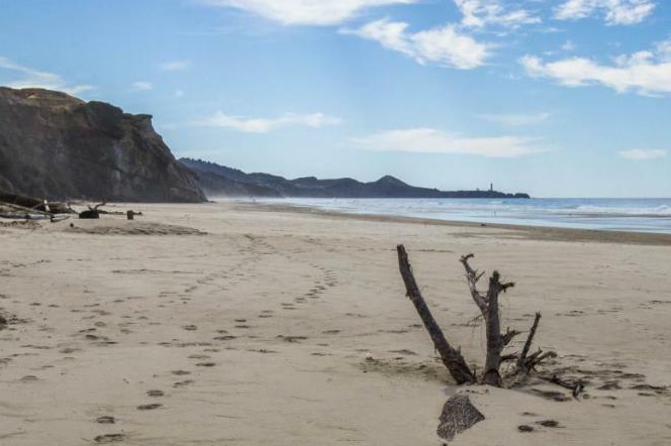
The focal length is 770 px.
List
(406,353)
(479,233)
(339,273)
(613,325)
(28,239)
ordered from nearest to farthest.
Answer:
(406,353) < (613,325) < (339,273) < (28,239) < (479,233)

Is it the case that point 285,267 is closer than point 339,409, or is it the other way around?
point 339,409

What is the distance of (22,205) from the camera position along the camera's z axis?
27.1 metres

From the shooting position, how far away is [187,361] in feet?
20.8

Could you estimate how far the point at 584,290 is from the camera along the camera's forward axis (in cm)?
1162

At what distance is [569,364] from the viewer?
6.76 m

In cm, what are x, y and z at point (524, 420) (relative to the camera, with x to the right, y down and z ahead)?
(125, 131, 496)

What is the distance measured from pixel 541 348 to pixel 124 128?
71.2m

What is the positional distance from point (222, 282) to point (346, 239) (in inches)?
430

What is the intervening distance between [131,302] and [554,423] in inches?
228

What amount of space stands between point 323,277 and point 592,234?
17.7 meters

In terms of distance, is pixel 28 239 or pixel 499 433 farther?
pixel 28 239

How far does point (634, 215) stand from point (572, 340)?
4840cm

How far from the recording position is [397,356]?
6.98 m

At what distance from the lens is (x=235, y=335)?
767cm

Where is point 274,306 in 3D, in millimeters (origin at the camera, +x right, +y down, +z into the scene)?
(-714, 1007, 9363)

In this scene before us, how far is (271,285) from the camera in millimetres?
11187

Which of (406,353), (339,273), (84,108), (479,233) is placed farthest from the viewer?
(84,108)

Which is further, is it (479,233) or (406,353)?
(479,233)

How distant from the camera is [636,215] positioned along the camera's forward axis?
173 ft

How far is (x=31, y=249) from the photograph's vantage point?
46.5ft

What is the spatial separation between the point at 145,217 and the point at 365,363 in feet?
81.0

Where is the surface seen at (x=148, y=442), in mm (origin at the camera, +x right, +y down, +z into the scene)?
(-1035, 1233, 4425)
